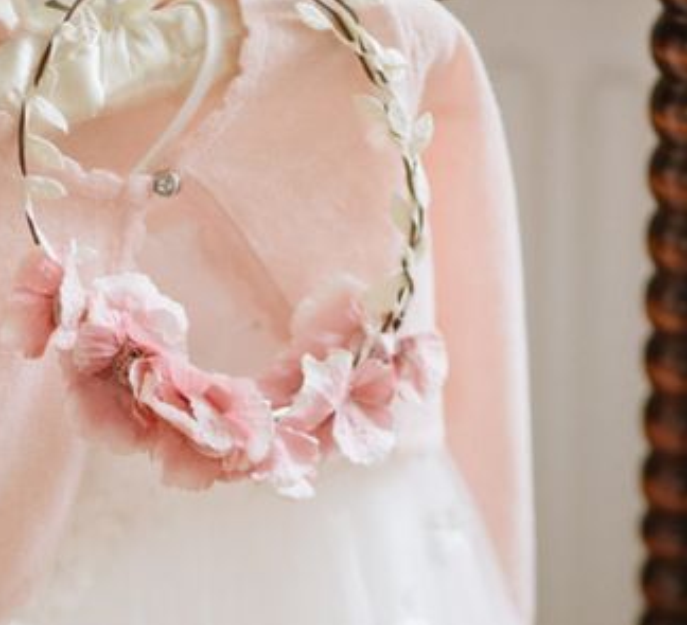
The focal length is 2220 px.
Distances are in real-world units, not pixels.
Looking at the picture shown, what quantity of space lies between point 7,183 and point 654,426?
0.43 m

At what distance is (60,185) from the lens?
35.5 inches

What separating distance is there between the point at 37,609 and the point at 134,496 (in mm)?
69

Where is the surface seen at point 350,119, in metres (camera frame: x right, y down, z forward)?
(0.00, -0.09, 1.00)

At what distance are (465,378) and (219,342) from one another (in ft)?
0.62

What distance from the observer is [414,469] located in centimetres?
111

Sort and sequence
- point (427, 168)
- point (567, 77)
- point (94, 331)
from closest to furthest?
point (94, 331)
point (427, 168)
point (567, 77)

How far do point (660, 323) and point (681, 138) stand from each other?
0.36ft

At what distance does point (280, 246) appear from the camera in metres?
0.99

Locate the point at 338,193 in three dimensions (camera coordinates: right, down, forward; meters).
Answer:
(0.00, -0.05, 1.00)

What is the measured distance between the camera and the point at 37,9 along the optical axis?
0.90m

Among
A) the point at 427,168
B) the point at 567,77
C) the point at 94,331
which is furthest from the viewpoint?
the point at 567,77

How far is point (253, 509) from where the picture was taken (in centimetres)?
107

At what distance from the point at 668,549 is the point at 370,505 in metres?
0.23

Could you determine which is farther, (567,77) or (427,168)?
(567,77)

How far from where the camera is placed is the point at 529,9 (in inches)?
54.0

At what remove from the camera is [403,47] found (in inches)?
39.7

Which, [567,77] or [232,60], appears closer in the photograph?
[232,60]

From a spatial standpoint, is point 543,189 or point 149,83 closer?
point 149,83

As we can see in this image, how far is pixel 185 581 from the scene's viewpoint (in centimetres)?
106

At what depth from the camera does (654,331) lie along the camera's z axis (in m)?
1.19

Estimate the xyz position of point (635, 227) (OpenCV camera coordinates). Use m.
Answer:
(0.19, -0.05, 1.43)

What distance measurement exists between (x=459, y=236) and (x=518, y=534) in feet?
0.61
